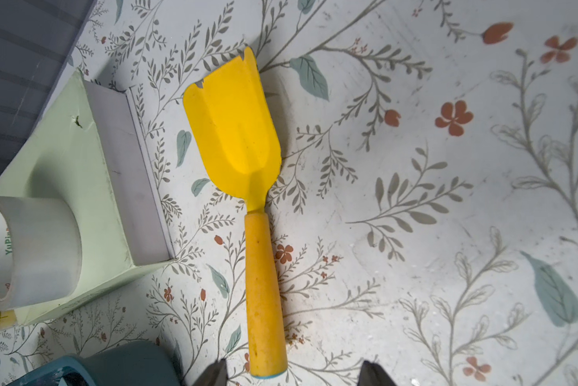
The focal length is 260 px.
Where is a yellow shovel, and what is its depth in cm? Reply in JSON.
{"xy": [225, 108], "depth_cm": 19.3}
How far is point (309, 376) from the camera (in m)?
0.19
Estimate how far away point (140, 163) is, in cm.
25.6
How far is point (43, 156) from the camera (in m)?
0.28
